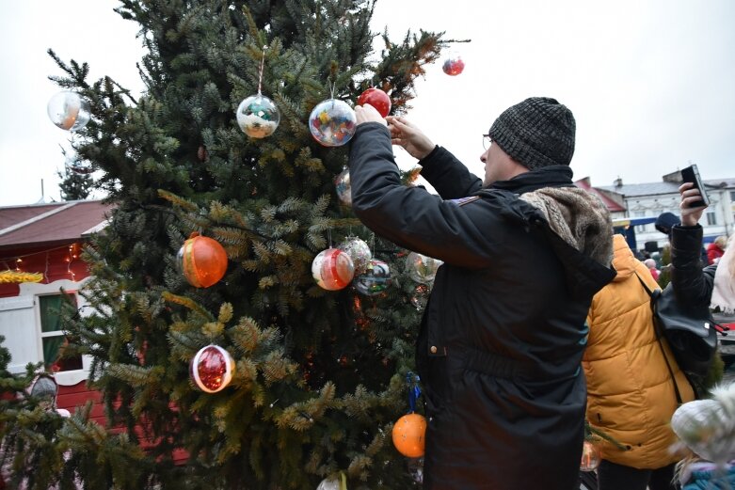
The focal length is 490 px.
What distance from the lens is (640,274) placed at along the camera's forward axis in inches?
112

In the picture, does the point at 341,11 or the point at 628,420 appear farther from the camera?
the point at 341,11

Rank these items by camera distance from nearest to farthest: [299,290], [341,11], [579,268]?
[579,268] < [299,290] < [341,11]

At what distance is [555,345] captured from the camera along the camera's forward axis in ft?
5.34

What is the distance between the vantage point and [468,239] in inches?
58.8

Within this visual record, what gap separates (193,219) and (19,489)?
164 centimetres

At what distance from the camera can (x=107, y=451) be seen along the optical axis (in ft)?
6.73

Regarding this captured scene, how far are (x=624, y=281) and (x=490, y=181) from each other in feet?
4.55

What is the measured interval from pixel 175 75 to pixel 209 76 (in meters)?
0.37

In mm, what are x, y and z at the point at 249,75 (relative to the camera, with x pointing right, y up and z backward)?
(-533, 767, -2217)

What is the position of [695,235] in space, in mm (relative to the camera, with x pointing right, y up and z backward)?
(1792, 51, -2670)

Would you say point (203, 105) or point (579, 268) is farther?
point (203, 105)

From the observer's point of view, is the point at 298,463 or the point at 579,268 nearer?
the point at 579,268

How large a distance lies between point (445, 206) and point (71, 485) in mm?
2245

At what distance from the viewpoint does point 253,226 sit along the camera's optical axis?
212 centimetres

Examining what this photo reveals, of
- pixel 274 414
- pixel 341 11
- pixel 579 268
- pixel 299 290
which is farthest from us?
pixel 341 11

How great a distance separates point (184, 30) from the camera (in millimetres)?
2717

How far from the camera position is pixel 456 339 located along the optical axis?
1.63 m

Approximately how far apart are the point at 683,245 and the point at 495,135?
1609mm

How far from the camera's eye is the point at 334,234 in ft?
7.67

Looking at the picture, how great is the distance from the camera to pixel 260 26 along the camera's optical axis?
325cm

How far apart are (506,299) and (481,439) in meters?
0.45

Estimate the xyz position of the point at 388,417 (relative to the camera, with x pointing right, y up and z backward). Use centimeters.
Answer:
(10, -80, -227)
